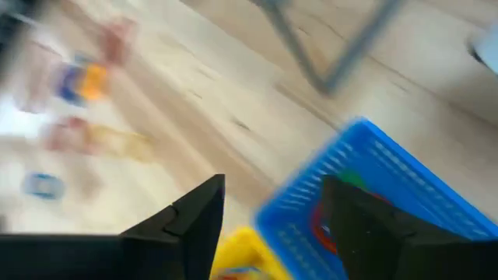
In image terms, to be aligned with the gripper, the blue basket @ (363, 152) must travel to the left.
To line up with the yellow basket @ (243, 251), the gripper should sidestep left.
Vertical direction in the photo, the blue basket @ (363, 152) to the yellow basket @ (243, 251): down.
